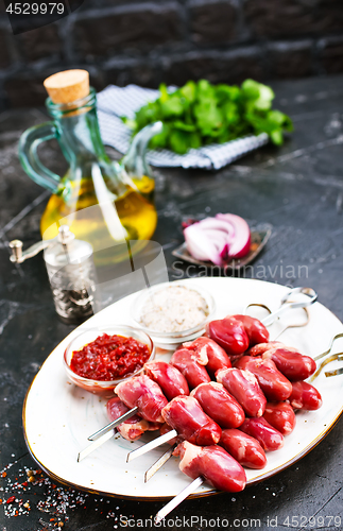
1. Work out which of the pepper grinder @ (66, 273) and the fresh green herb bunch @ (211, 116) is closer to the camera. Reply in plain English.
Of the pepper grinder @ (66, 273) and the fresh green herb bunch @ (211, 116), the shallower in depth is the pepper grinder.
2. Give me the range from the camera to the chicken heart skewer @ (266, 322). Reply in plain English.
The camera sees the chicken heart skewer @ (266, 322) at a depth of 63.4 centimetres.
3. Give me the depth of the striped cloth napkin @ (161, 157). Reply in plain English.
The striped cloth napkin @ (161, 157) appears at a camera distance of 96.4 centimetres.
